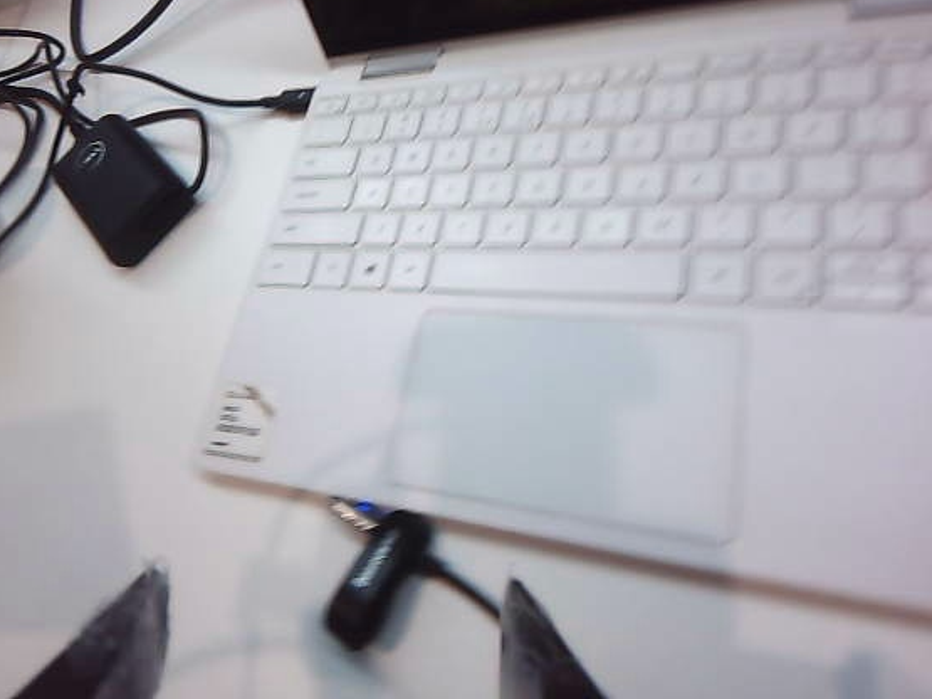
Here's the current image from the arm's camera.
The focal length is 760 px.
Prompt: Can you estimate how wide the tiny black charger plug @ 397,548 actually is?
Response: 1.6 centimetres.

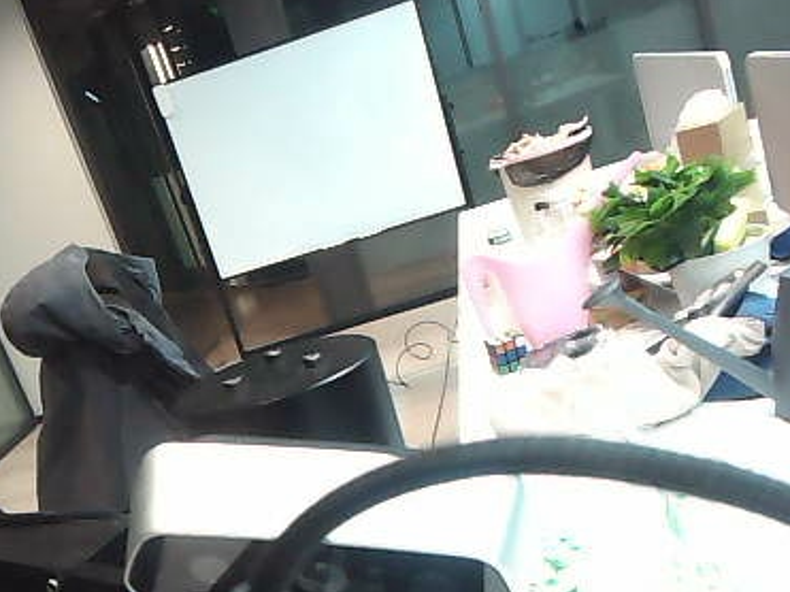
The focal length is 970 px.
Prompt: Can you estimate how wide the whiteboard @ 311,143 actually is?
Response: 119.7 centimetres.

